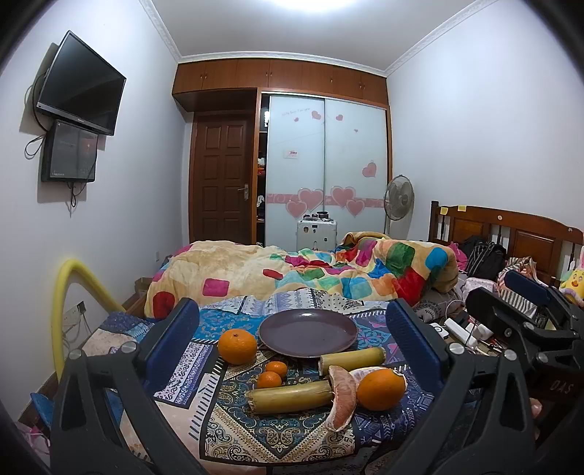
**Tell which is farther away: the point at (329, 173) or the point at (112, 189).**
the point at (329, 173)

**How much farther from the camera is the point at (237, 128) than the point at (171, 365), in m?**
2.596 m

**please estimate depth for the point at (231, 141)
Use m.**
2.692 m

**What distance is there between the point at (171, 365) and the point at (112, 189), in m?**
1.696 m

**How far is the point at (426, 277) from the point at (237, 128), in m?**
2.785 m

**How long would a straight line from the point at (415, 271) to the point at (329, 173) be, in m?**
1.740 m

